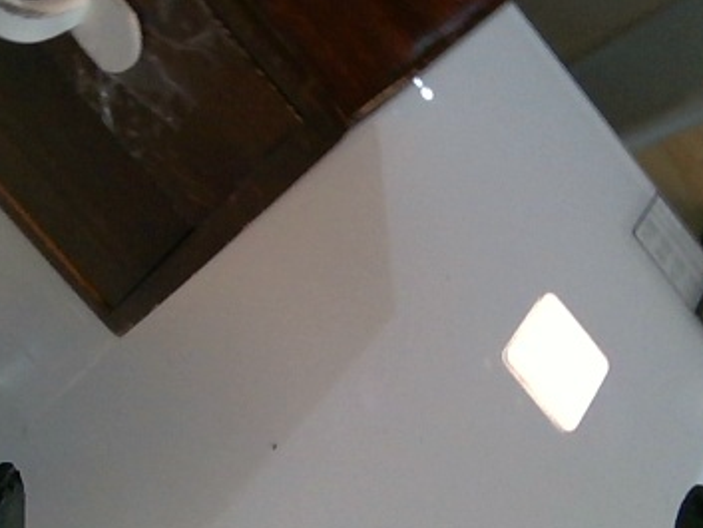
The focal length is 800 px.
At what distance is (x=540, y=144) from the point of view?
68.5 centimetres

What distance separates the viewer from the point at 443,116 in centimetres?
62.0

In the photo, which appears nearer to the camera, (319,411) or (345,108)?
(345,108)

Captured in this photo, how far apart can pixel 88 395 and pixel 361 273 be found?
7.93 inches

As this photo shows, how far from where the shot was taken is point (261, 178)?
9.70 inches

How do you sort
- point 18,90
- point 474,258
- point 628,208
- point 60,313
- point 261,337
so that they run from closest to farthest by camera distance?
point 18,90, point 60,313, point 261,337, point 474,258, point 628,208

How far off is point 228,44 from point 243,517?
0.269m

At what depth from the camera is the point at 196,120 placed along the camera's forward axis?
251 mm

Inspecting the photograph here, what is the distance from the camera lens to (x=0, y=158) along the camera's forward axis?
357 mm

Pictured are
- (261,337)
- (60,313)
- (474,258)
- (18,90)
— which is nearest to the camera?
(18,90)

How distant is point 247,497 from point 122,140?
21.8cm

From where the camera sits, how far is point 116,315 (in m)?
0.368

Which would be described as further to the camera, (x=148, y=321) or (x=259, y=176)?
(x=148, y=321)

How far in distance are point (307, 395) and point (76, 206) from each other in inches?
7.36

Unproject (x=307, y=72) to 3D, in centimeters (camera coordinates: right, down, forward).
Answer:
(-1.3, -5.3, 22.4)

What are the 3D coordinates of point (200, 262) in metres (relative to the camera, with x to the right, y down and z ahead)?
(-0.056, -0.001, 0.289)

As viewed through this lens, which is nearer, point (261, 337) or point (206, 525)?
point (206, 525)

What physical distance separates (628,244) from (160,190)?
530 millimetres

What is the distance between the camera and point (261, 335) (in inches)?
17.92

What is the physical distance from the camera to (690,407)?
0.695m

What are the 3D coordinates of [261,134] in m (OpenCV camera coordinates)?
(-0.027, -0.038, 0.239)

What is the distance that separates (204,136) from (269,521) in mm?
245

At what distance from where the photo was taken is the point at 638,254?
0.720 meters
